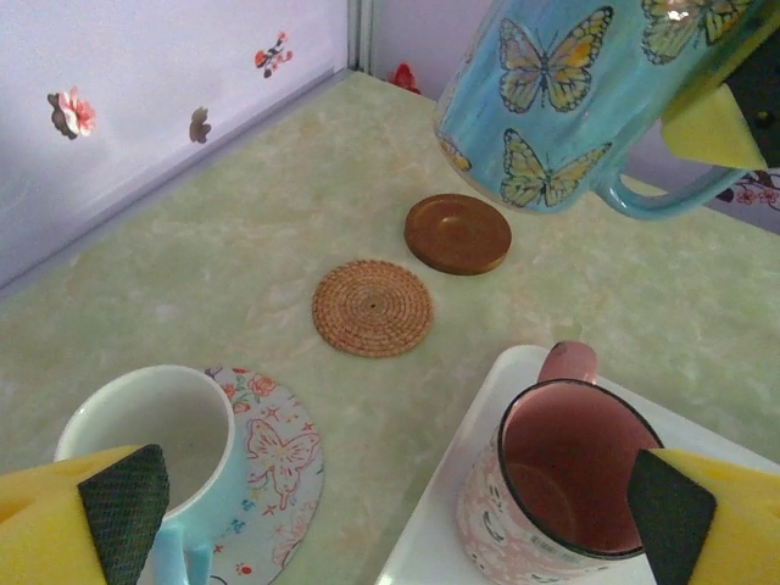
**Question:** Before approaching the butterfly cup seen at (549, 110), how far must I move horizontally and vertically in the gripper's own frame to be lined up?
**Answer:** right: 5.7 cm / up: 4.5 cm

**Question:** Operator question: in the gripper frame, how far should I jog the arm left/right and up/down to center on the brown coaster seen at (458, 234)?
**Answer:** right: 6.1 cm / down: 11.4 cm

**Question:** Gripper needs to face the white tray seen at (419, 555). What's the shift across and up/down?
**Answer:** right: 1.6 cm / down: 22.1 cm

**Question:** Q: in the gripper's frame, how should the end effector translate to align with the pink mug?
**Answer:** right: 10.8 cm / down: 19.8 cm

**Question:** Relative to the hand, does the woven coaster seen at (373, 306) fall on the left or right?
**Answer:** left

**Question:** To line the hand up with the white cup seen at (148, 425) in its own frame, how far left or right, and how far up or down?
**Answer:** left: 14.6 cm / down: 13.3 cm

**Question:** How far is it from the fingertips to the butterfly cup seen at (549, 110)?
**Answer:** 14.3 cm

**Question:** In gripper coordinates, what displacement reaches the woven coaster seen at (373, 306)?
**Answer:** left: 2.2 cm / down: 14.7 cm / forward: 29.7 cm

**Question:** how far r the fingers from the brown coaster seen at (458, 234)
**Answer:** 40.8 cm

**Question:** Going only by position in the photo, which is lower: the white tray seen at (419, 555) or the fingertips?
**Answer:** the white tray seen at (419, 555)

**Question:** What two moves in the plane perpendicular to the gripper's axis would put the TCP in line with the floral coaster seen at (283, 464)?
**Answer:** left: 7.9 cm / down: 19.6 cm

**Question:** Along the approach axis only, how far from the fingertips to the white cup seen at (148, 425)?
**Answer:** 13.5 cm

